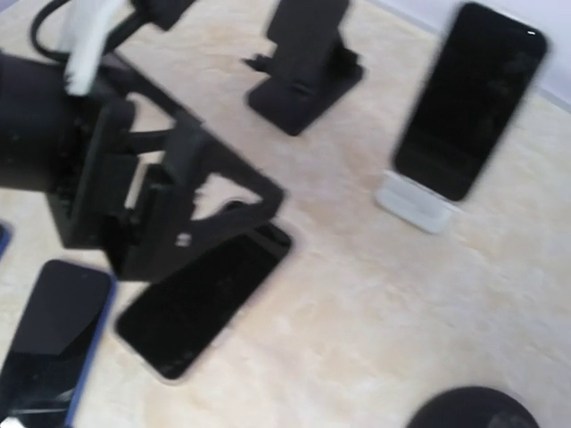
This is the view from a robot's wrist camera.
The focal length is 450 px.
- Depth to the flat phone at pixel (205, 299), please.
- 0.344 meters.
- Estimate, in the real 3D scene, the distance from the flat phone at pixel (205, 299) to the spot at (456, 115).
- 0.231 meters.
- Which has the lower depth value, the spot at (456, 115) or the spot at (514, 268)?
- The spot at (456, 115).
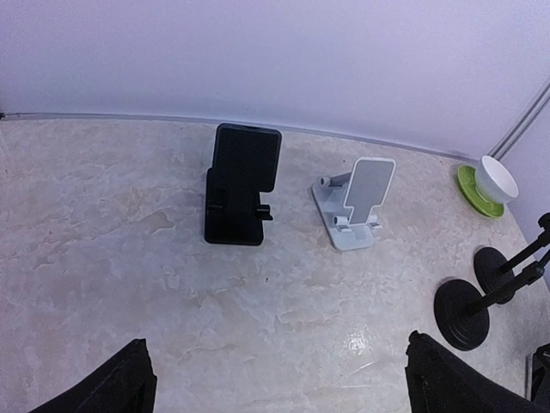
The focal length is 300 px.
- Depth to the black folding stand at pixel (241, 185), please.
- 0.317 meters.
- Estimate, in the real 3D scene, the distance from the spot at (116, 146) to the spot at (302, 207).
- 0.282 meters.
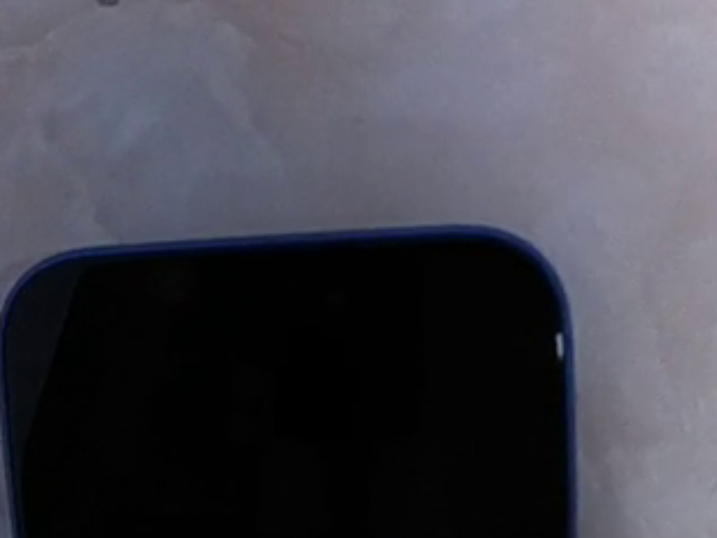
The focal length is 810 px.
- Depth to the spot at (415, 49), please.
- 0.109 meters.
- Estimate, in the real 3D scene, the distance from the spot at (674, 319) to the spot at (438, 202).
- 0.037 meters.
